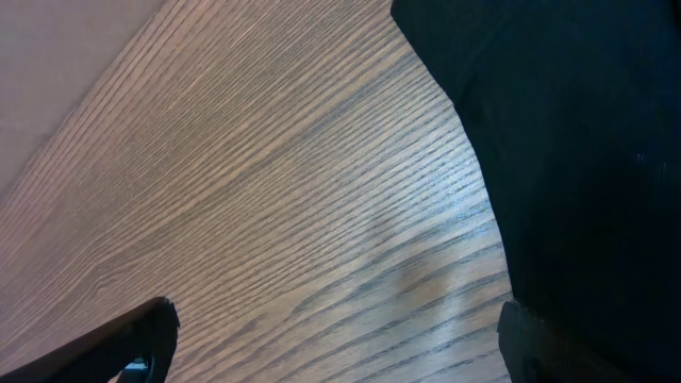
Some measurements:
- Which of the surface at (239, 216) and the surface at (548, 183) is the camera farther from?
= surface at (239, 216)
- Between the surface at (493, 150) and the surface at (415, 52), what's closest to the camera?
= surface at (493, 150)
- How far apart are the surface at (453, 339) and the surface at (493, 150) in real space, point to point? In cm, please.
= 9
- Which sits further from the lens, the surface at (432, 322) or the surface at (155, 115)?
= surface at (155, 115)
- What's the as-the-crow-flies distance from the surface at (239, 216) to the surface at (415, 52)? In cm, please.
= 15
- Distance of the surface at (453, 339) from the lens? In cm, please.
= 17
